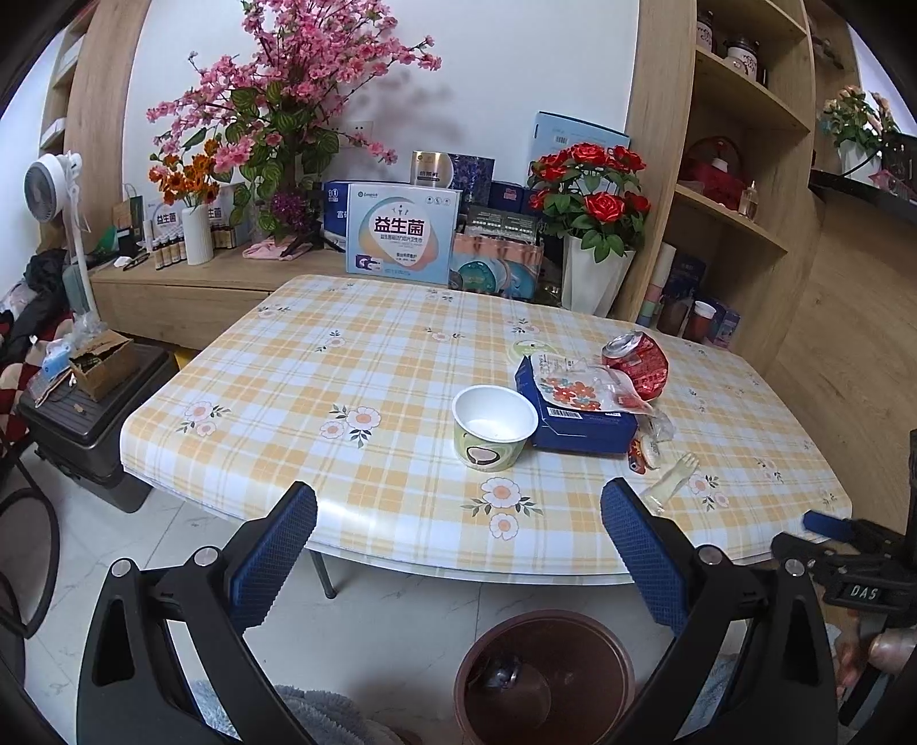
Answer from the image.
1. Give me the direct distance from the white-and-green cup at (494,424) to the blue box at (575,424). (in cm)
9.0 cm
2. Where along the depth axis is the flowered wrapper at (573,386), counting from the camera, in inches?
16.4 in.
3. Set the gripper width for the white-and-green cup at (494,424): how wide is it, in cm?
It's about 8.6 cm across.
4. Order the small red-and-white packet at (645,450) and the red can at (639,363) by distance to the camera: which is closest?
That's the small red-and-white packet.
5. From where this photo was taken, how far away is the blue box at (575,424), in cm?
Around 35.2 cm.
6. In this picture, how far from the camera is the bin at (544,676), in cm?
It's about 50.0 cm away.
